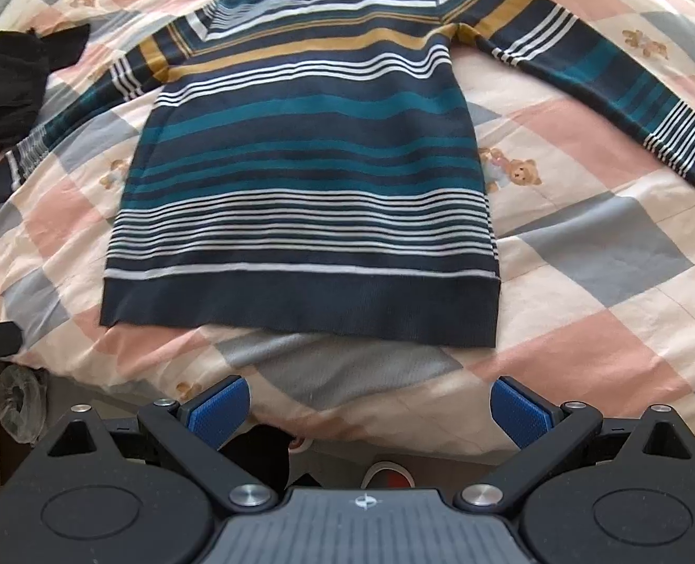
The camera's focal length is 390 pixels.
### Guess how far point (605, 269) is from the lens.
308mm

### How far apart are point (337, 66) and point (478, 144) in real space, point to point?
208mm

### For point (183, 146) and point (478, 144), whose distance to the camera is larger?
point (183, 146)

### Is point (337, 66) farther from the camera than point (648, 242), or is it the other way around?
point (337, 66)

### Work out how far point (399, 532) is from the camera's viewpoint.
48mm

